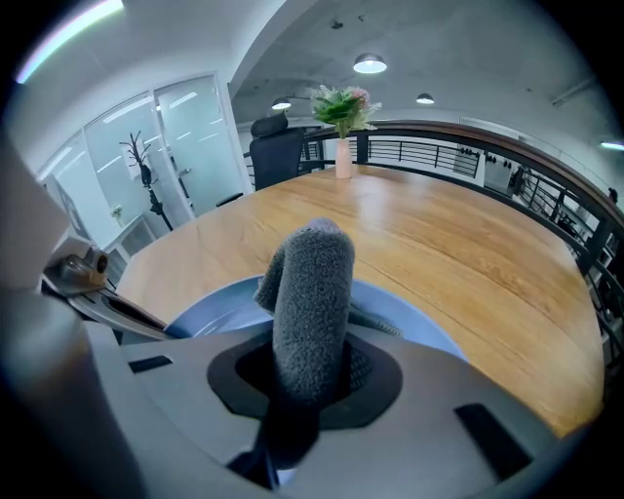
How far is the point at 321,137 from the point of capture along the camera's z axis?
2.978ft

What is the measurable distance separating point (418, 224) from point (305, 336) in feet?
0.84

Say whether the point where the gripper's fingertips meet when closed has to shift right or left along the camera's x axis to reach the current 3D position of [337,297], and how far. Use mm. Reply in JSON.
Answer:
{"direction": "right", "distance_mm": 19}

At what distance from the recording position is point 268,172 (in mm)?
1100

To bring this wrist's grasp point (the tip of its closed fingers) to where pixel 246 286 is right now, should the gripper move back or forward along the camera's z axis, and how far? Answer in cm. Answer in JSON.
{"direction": "forward", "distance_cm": 2.1}

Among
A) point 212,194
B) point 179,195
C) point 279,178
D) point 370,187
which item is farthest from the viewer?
point 212,194

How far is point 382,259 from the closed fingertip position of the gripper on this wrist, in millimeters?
121

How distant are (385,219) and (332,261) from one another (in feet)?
0.70

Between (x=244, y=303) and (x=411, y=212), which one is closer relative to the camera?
(x=244, y=303)

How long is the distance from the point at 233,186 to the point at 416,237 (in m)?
2.74

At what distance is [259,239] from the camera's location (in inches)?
9.60

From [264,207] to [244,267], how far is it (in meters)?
0.21

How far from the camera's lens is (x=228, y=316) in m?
0.12

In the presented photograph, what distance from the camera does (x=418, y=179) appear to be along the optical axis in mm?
412

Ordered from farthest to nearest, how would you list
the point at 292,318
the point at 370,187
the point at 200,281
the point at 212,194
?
1. the point at 212,194
2. the point at 370,187
3. the point at 200,281
4. the point at 292,318

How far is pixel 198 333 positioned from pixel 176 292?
11.5 centimetres

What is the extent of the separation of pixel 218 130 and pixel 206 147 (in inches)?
13.25

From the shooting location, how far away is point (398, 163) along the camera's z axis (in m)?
4.18

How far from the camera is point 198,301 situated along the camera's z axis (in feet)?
0.36

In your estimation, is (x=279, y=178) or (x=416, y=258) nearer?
(x=416, y=258)

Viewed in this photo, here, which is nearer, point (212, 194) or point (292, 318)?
point (292, 318)

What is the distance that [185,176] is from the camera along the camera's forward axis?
5.880 feet

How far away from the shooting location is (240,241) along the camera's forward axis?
0.816 feet

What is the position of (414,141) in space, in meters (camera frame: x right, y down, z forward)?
(2.957, -3.028, 3.157)

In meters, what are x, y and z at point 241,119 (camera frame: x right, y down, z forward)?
(-2.052, -3.752, 3.251)

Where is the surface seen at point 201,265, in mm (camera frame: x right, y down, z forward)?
(-183, 30, 211)

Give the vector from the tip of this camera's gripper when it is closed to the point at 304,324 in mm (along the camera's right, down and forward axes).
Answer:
(4, -18, -44)
